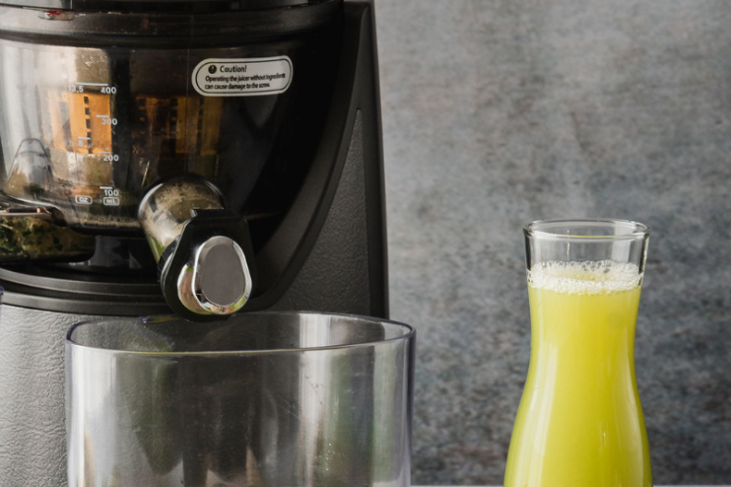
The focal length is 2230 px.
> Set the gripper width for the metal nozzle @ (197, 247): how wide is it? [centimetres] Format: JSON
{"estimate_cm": 3.8}
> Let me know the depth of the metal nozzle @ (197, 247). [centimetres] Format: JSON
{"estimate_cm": 87.4}
